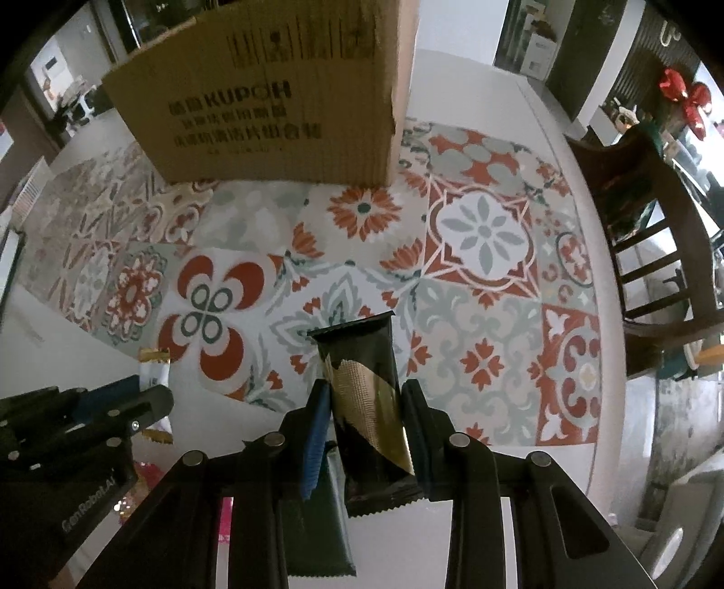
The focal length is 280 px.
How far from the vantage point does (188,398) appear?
0.148 meters

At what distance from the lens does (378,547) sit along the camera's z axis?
0.119 m

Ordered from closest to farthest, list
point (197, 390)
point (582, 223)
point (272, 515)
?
point (272, 515)
point (197, 390)
point (582, 223)

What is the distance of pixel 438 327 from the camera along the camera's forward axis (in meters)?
0.163

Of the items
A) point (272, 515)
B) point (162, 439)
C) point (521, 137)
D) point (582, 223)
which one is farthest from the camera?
point (521, 137)

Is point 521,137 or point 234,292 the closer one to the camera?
point 234,292

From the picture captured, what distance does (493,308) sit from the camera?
0.548 ft

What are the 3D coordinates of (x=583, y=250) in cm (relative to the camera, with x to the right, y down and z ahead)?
(18.9, -5.4, 18.4)

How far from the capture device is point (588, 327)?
0.530ft

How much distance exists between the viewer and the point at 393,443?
0.341ft

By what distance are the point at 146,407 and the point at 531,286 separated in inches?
9.68

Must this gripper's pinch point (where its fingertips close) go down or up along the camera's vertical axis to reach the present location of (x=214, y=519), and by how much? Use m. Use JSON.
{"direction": "down", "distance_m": 0.020}

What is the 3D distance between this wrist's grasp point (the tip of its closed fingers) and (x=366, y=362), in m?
0.020

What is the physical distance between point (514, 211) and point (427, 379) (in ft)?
0.502

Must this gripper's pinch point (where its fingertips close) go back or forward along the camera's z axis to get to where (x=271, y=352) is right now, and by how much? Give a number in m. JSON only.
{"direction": "forward", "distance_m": 0.029}

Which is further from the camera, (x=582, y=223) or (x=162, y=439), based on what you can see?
(x=582, y=223)

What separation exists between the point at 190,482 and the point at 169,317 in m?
0.153

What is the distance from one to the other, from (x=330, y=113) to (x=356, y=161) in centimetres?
4.3

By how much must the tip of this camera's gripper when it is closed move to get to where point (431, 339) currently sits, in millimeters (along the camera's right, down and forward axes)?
(37, -20, 32)

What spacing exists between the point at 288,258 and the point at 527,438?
194mm

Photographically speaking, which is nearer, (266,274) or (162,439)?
(162,439)

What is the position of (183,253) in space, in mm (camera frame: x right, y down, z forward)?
(-145, -46, 183)

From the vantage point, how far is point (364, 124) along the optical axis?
140 mm

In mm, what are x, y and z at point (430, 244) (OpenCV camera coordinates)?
(43, -46, 182)

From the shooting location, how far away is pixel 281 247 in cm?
18.2

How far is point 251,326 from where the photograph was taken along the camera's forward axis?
0.538 ft

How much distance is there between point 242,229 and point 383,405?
161 mm
